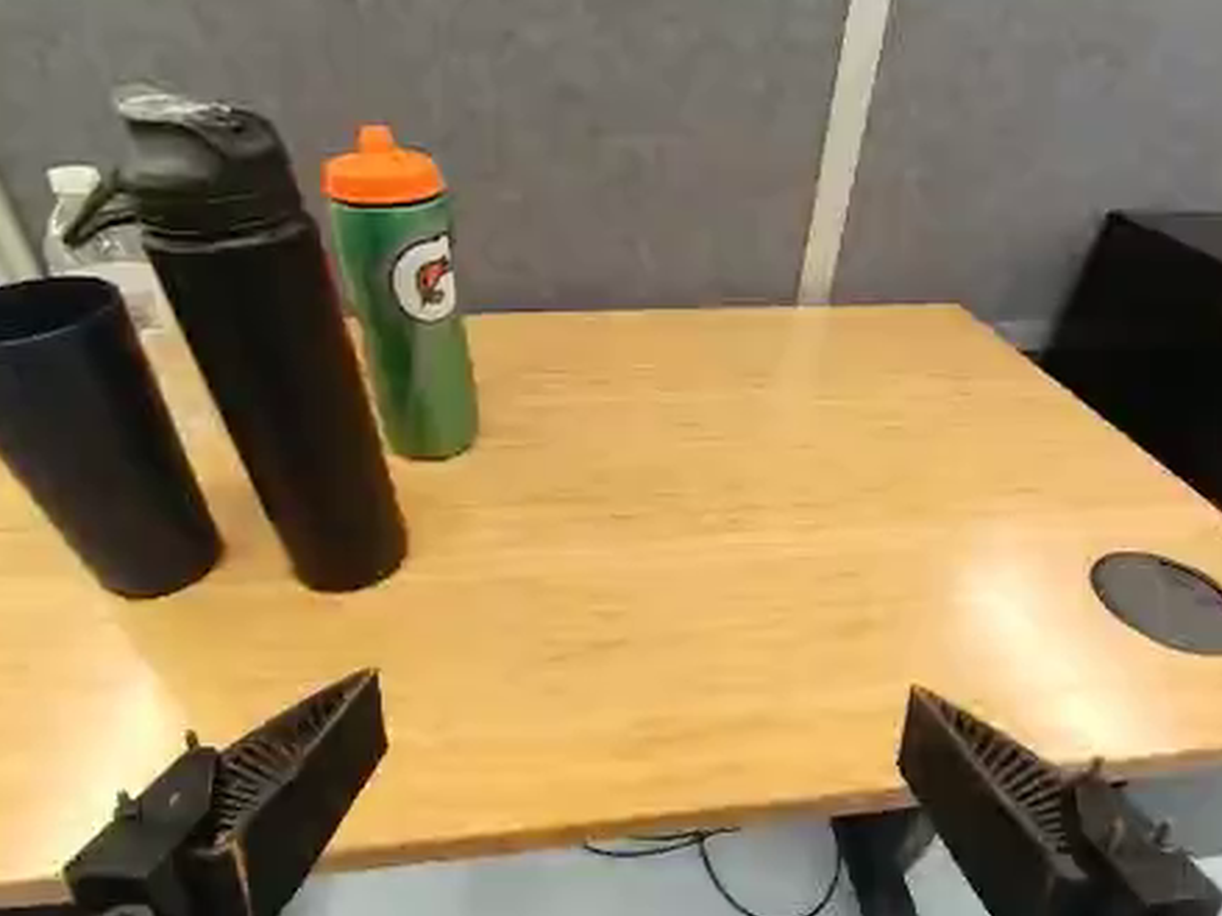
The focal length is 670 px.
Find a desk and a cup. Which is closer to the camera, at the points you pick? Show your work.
Desk: pixel (697, 524), depth ~ 47.5 cm
Cup: pixel (87, 441), depth ~ 33.7 cm
Compare the depths: 33.7 < 47.5
Closer to the camera: cup
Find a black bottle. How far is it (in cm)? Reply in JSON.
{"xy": [296, 399], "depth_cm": 33.2}
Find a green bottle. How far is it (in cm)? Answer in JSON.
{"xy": [413, 341], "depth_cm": 46.2}
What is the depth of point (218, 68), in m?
0.600
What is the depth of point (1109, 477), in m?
0.534
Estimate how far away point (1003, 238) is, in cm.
80.4
